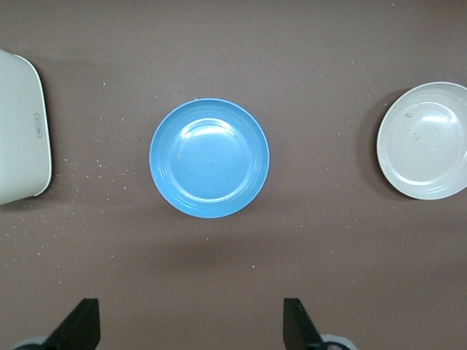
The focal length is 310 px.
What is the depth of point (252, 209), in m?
0.56
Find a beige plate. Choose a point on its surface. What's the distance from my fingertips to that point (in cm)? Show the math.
Where the fingertips would meet: pixel (192, 304), depth ≈ 16.4 cm
Beige plate: pixel (427, 151), depth ≈ 54.7 cm
Forward = object depth - fingertip depth = 54.7 - 16.4 = 38.3 cm
Right of the fingertips ≈ 39.2 cm
Down from the fingertips ≈ -12.5 cm
Distance = sqrt(forward^2 + right^2 + down^2) = sqrt(38.3^2 + 39.2^2 + (-12.5)^2) = 56.2 cm
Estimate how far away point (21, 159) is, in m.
0.44
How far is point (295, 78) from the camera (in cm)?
52.8
